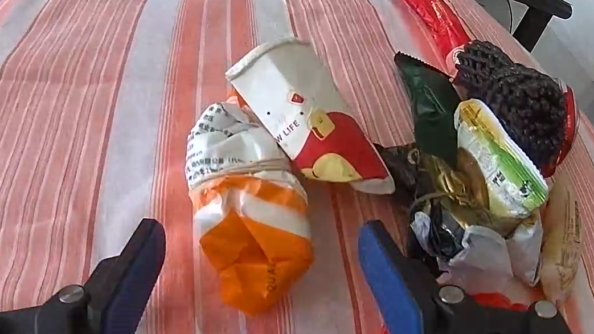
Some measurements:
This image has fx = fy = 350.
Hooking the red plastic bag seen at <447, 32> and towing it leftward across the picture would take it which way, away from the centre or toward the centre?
toward the centre
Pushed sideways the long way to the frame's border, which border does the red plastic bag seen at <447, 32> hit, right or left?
left
